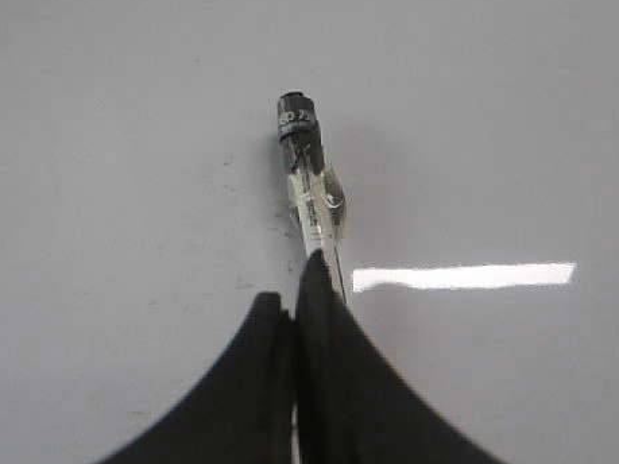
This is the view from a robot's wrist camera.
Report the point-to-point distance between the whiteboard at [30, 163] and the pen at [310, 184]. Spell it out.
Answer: Seventeen centimetres.
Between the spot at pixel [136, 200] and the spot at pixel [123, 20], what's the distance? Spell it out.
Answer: Ten centimetres.
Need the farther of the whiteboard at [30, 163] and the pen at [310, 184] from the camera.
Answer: The whiteboard.
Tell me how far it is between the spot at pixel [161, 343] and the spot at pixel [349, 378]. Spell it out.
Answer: Twenty-seven centimetres.
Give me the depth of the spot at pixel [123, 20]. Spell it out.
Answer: Thirty-six centimetres.
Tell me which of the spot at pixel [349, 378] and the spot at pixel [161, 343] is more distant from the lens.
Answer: The spot at pixel [161, 343].
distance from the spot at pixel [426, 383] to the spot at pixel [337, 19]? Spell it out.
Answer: Twenty centimetres.
